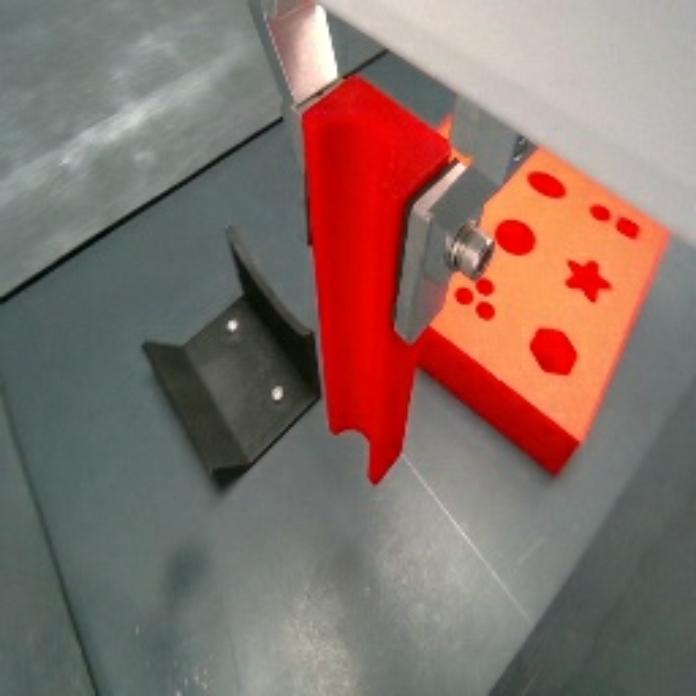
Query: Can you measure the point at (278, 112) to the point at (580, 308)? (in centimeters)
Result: around 40.7 centimeters
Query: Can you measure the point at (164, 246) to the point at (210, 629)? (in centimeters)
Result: around 31.0 centimeters
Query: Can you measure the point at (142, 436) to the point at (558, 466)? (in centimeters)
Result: around 34.7 centimeters
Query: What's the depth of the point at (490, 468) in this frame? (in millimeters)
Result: around 346 millimeters
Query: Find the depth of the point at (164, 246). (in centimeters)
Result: around 47.4 centimeters
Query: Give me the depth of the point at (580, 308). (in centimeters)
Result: around 34.9 centimeters
